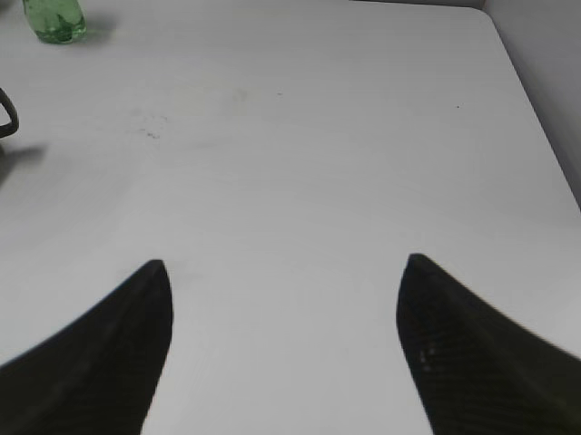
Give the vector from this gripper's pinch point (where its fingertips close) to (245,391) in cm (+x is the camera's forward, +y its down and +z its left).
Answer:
(17.8, 10.2, 3.0)

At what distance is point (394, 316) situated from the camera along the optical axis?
337mm

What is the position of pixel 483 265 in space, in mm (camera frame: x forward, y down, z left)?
(367, 53, -156)

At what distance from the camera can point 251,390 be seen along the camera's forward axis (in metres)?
0.300

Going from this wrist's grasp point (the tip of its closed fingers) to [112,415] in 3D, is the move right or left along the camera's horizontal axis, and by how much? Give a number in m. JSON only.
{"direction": "left", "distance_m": 0.032}

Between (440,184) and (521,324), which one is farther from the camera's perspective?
(440,184)

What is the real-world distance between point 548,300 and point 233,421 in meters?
0.254

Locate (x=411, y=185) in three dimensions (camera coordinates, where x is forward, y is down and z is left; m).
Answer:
(0.418, -0.015, -0.112)

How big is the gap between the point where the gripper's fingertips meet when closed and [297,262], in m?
0.242

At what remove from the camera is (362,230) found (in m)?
0.384

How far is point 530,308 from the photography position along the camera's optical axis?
1.134 feet

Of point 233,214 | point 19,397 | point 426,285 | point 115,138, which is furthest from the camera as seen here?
point 115,138

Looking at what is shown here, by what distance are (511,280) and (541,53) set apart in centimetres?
30.1

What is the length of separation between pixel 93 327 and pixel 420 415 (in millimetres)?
270

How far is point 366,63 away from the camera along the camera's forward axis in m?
0.535

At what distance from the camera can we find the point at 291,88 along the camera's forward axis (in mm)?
500

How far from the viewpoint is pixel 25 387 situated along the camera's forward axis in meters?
0.066

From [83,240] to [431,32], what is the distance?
1.590 feet

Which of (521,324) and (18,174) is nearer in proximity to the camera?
(521,324)

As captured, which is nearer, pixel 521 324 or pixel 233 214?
pixel 521 324

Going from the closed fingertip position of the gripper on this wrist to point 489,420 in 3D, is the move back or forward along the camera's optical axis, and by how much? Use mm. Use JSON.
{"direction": "back", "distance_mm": 46}

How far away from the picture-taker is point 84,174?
16.07 inches

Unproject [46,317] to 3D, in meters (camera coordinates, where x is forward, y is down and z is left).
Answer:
(0.324, 0.084, 0.177)

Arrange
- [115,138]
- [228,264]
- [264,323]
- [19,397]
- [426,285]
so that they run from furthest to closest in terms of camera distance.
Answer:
[115,138] → [228,264] → [264,323] → [426,285] → [19,397]

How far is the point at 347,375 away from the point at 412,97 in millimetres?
319

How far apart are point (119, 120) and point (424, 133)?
12.31 inches

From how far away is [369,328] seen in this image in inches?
12.99
